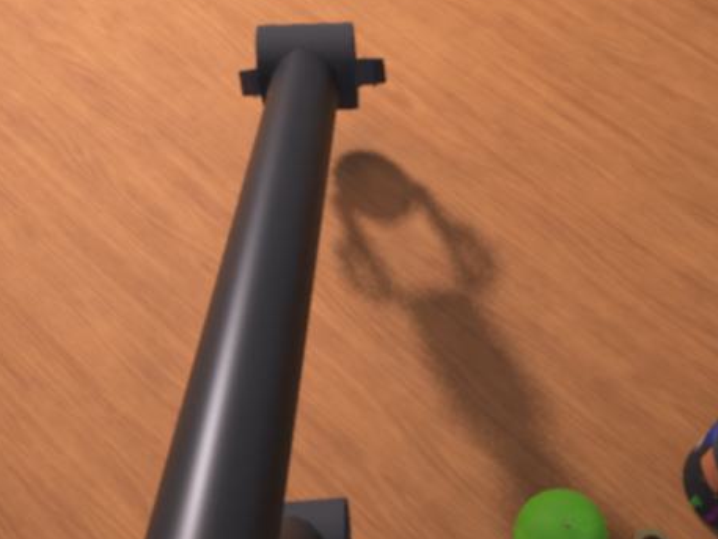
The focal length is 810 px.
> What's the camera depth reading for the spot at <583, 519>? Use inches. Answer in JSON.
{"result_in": 22.9}
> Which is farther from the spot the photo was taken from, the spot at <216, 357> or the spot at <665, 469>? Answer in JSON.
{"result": "spot at <665, 469>"}
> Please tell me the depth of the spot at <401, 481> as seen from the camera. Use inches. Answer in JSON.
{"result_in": 26.6}
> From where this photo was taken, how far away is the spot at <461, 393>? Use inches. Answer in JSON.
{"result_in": 28.0}
